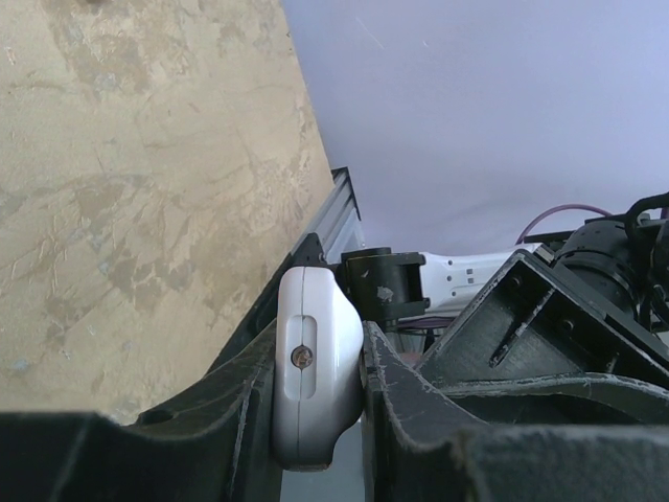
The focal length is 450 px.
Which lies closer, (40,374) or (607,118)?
(40,374)

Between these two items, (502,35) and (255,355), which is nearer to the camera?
(255,355)

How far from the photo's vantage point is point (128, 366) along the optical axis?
0.987ft

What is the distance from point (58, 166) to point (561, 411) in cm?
31.4

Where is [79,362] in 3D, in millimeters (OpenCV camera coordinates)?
(-151, 66, 269)

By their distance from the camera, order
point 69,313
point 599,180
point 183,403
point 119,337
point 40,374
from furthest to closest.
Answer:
point 599,180
point 119,337
point 69,313
point 40,374
point 183,403

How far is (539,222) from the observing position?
2.382 feet

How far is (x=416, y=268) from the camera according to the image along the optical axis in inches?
18.53

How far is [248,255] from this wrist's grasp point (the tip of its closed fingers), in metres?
0.318

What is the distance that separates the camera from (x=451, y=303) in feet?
1.581

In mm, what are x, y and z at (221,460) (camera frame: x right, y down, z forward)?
(-15, 28, 61)

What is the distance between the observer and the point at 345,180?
761 mm

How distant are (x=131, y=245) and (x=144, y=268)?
0.78 inches

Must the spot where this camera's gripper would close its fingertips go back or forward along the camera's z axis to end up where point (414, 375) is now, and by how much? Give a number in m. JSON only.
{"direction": "back", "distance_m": 0.052}

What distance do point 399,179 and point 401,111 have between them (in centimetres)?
11.1

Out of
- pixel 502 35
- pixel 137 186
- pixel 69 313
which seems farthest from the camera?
pixel 502 35

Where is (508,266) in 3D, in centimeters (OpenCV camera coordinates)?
(8.1, 0.7, 20.5)

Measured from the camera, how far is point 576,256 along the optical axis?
0.259 meters

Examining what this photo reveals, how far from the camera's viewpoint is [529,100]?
64.1 cm

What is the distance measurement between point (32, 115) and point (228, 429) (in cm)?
27.0

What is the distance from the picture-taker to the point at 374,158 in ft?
2.429

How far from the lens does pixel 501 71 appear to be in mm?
631

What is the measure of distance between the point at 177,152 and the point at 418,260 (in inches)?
10.07

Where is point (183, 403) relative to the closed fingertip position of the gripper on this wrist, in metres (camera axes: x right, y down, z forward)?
(-0.025, 0.002, -0.067)

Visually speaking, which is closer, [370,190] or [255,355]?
[255,355]

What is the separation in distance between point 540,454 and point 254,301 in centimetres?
43.7

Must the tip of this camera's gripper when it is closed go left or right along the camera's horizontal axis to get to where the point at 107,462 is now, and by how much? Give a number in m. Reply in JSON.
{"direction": "left", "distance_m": 0.017}
